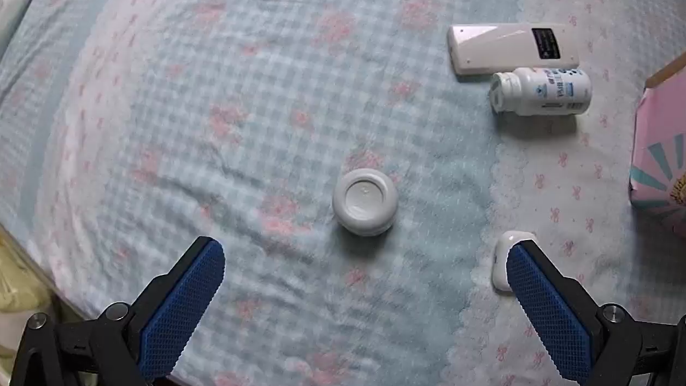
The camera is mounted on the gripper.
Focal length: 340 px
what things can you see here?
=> a round white object, a bottle, a remote, a small white object partly behind the gripper, part of a pink box, patterned fabric, and gripper fingers
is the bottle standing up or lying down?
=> it's lying on its side.
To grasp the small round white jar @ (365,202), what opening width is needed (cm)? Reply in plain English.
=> About 5.2 centimetres across.
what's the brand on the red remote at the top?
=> the remote at the top is white, not red, and no brand can be made out on it.
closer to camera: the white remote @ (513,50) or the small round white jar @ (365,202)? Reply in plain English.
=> The small round white jar, by the look of it.
